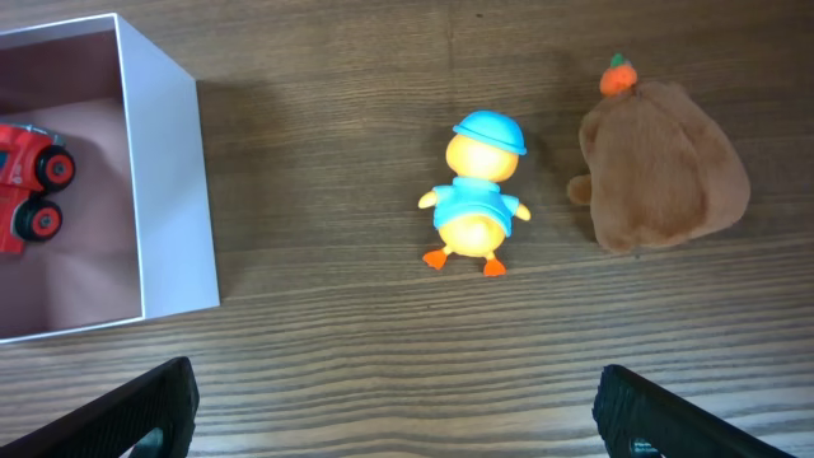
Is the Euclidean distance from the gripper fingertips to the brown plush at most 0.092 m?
Nope.
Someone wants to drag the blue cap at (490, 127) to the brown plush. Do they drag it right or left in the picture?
right
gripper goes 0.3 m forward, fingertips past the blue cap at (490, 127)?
Yep.
